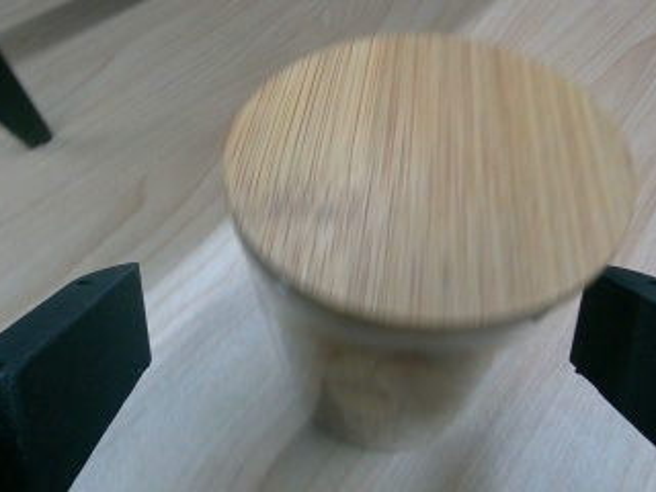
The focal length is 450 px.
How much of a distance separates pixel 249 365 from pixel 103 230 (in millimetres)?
101

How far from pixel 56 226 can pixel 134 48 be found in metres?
0.152

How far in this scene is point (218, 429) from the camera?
0.530ft

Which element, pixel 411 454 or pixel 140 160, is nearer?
pixel 411 454

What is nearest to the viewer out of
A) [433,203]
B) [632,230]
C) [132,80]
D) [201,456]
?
[433,203]

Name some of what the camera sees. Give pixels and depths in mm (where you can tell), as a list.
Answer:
- pale wooden table [93,206]: 219 mm
- round bamboo lid [429,173]
- glass jar [378,392]

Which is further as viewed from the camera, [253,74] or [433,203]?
[253,74]

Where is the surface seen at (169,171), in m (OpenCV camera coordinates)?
(-0.084, -0.039, 0.232)

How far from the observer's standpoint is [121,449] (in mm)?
157

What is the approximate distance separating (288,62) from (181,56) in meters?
0.072

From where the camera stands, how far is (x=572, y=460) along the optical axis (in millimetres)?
156

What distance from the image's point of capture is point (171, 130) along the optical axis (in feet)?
0.821

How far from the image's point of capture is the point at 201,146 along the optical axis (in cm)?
24.3

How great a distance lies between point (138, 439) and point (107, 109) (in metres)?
0.194

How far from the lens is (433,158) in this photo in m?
0.095

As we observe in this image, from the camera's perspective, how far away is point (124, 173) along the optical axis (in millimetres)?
232

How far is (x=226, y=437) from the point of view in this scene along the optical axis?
16.0cm

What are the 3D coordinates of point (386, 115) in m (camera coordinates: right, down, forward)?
(0.013, -0.030, 0.102)
